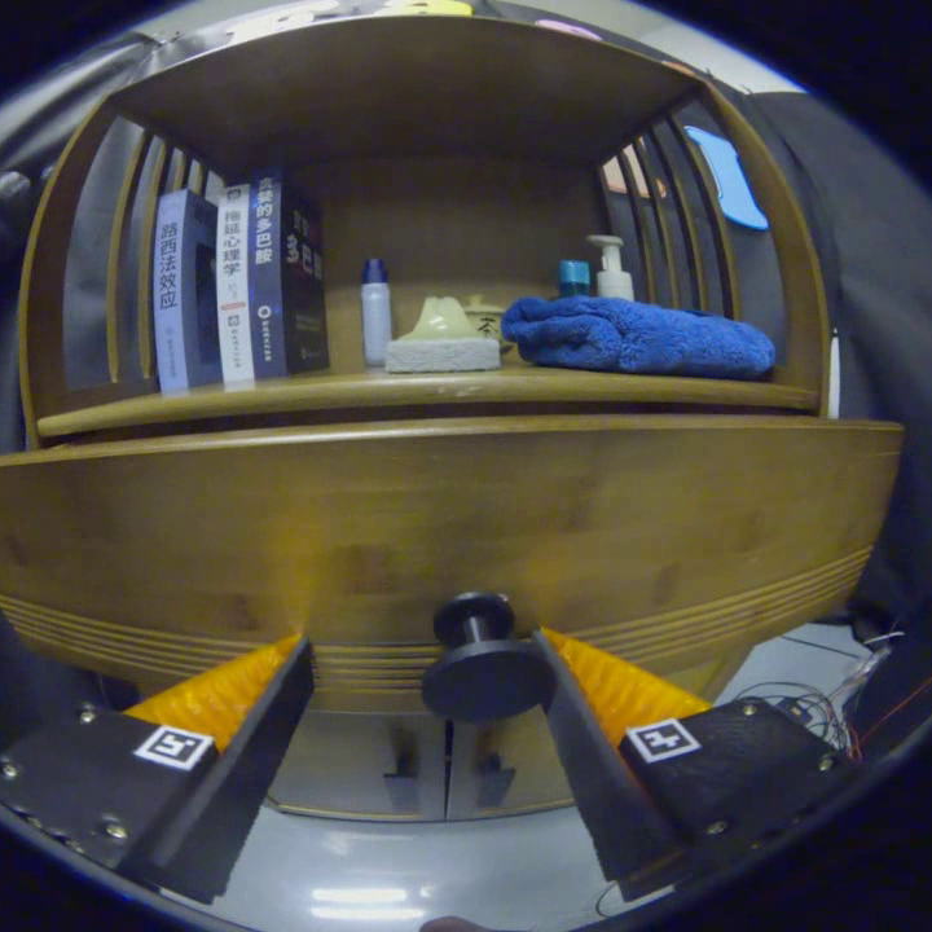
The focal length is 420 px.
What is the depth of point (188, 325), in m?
0.33
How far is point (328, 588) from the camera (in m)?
0.14
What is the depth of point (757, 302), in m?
0.25
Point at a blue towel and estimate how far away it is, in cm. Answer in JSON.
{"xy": [611, 334], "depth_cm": 21.4}
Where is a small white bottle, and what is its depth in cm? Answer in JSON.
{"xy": [376, 282], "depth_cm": 39.9}
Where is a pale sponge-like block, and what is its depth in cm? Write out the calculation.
Pixel: (467, 354)
Edge pixels: (385, 357), (499, 353)
Span in the image = √((499 - 385)² + (357 - 353)²) = 114 px
Actual span ≈ 7.0 cm
Depth = focal length · actual span / span in the image = 420 · 7.0 / 114 = 25.8 cm
